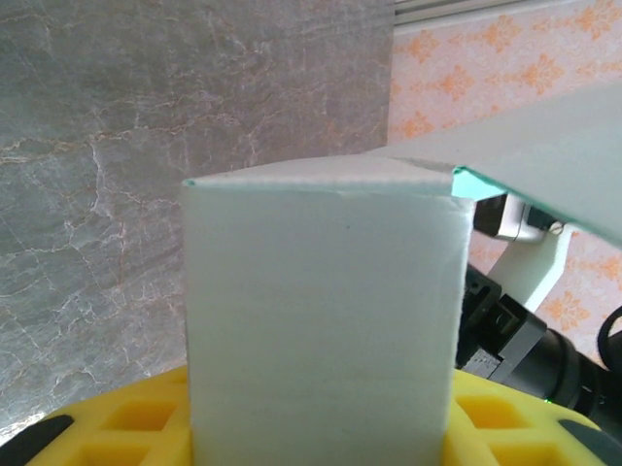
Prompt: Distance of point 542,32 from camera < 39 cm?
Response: no

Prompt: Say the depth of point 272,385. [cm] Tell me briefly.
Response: From the lens, point 272,385 is about 5.7 cm away.

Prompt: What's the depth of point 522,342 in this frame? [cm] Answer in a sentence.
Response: Relative to the camera, point 522,342 sits at a depth of 17.5 cm.

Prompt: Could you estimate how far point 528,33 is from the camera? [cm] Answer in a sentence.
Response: The distance between the camera and point 528,33 comes out to 58.3 cm.

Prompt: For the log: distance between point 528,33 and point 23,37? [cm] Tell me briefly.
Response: Point 528,33 and point 23,37 sit about 65.8 cm from each other.

